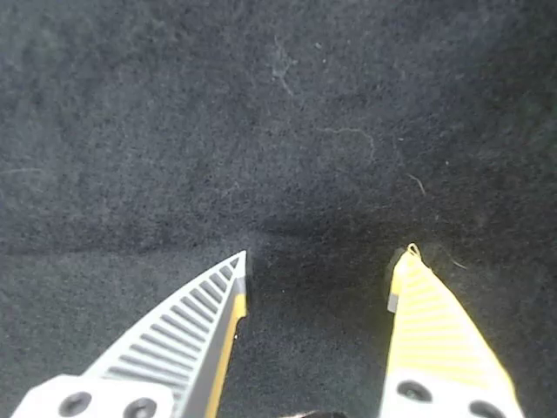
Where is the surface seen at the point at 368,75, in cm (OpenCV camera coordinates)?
(2.7, -3.6, 11.0)

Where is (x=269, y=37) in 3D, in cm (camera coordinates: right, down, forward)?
(0.0, -4.6, 10.9)

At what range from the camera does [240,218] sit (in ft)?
0.416

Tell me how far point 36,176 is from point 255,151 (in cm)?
7.1

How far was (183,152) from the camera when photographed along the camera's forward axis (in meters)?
0.121

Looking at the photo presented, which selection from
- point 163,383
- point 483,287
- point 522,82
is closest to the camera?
point 163,383

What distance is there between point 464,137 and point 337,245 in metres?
0.049

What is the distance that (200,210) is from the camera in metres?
0.127

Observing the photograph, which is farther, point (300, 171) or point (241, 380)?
point (241, 380)

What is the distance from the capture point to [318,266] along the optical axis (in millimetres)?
130

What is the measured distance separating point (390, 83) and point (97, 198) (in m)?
0.096

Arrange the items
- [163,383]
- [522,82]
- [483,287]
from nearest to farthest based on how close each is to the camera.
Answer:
[163,383] < [522,82] < [483,287]

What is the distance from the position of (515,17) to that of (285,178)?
2.91 inches

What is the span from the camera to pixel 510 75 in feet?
0.352

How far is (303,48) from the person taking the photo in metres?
0.109

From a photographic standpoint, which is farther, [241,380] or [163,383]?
[241,380]

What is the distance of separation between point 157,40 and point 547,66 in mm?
107

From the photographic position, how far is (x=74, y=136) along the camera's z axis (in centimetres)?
12.2

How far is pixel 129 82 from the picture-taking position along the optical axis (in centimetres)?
11.6

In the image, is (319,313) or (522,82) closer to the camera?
(522,82)

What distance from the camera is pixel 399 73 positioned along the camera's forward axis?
10.9 cm

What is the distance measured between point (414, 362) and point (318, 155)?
6.1 centimetres

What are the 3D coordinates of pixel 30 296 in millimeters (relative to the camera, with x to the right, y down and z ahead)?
(-85, 33, 142)
